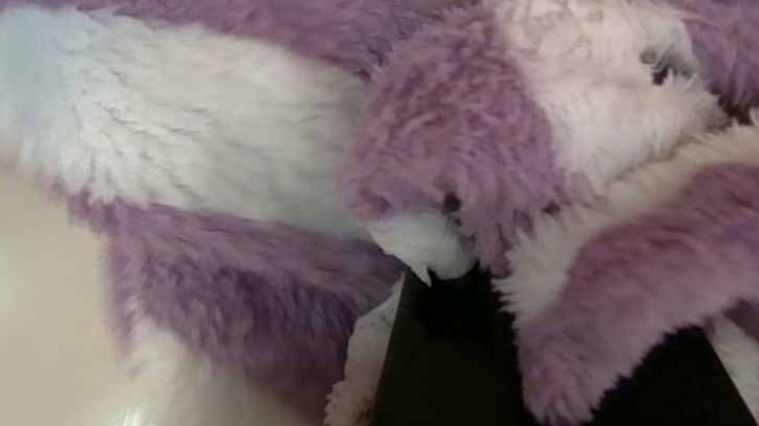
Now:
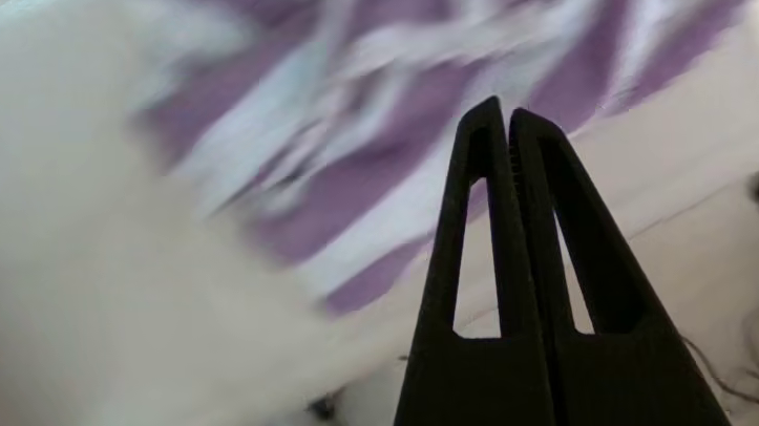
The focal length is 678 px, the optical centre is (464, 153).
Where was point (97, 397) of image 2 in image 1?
out of view
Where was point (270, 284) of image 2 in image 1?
out of view
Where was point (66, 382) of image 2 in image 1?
out of view
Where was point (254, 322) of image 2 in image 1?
out of view
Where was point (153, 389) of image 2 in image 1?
out of view
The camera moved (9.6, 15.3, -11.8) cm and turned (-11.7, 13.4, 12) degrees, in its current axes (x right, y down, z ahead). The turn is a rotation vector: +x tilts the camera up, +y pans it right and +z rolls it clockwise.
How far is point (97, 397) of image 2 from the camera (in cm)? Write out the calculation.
Match in image 1: out of view, so can't triangulate
Estimated depth ~ 29.1 cm
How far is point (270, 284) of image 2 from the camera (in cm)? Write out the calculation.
Match in image 1: out of view, so can't triangulate
Estimated depth ~ 29.9 cm
